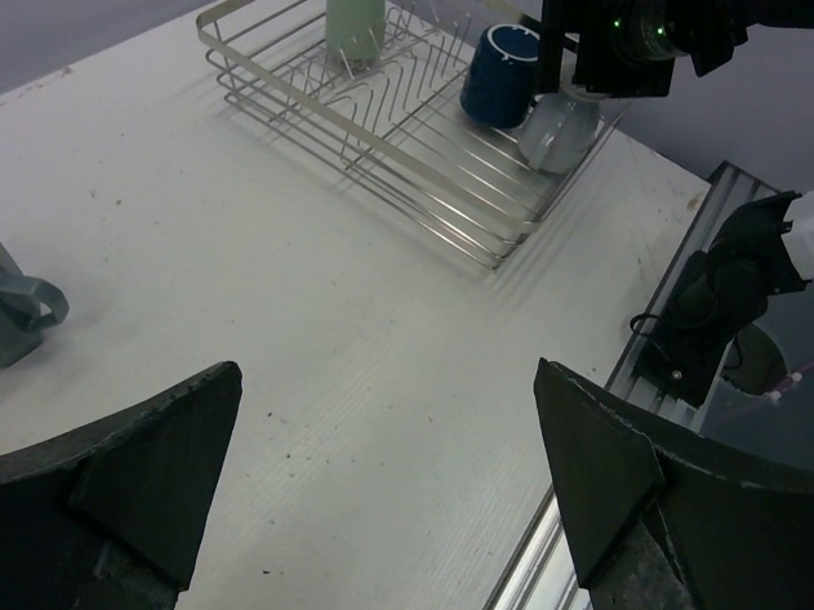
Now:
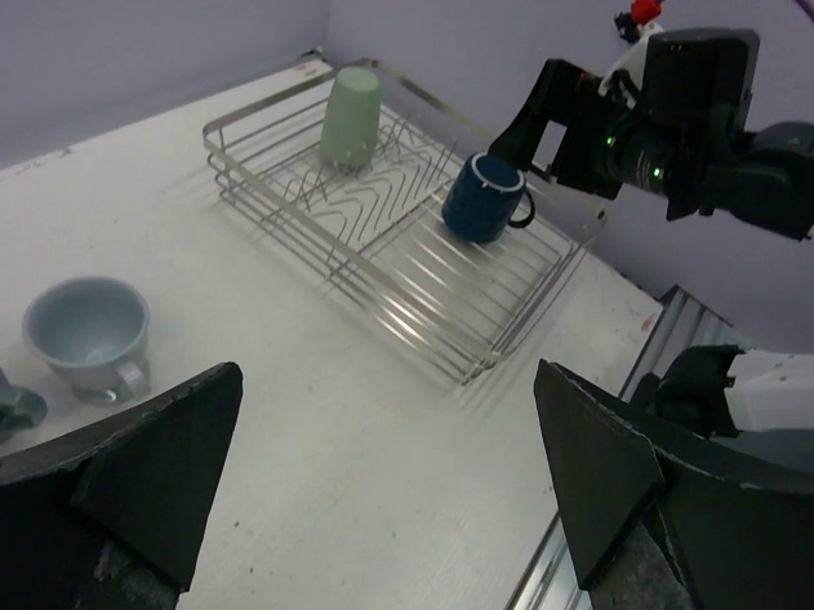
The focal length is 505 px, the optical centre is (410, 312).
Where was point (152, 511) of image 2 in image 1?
on the gripper
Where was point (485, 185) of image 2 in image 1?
[505, 57]
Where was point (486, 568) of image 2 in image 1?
[530, 447]
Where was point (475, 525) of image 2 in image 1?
[515, 407]
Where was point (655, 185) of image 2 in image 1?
moved
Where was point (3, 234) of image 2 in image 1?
[13, 154]
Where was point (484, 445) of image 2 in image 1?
[520, 330]
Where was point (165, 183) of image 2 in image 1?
[169, 94]
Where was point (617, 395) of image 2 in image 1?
[660, 279]
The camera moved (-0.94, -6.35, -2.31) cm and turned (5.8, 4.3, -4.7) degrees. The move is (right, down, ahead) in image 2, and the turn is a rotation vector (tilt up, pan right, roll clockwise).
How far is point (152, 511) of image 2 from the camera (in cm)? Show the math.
Match in image 1: it moves with the camera, so can't triangulate
Estimated depth ≈ 9.8 cm
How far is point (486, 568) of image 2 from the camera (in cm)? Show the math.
Match in image 1: (530, 447)
Lens distortion: small
With the camera's turn undone = (530, 447) rotated by (-5.8, -4.3, 4.7) degrees = (480, 509)
Shift in y = 509 − 568 = -59 px
Pixels from centre = 509 − 312 = 197 px
Depth = (focal length × move down − pixels from centre × move ahead) / shift = (505 × (-6.35) − 197 × (-2.31)) / (-59) = (-3206.75 − (-455.07)) / (-59) = -2751.68 / (-59) = 46.6 cm
